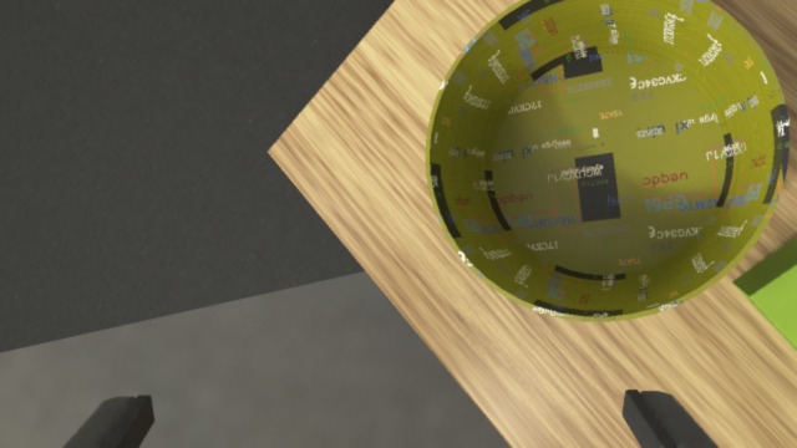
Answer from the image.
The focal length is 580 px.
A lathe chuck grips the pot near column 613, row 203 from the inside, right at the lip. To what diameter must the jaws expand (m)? 0.161
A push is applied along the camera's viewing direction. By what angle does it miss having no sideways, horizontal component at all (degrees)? 23
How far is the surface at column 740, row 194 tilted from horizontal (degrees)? 82
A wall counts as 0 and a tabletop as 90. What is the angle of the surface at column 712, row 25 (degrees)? 1
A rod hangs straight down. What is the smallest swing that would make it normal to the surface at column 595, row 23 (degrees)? 83
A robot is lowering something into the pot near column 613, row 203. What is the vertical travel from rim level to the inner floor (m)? 0.098
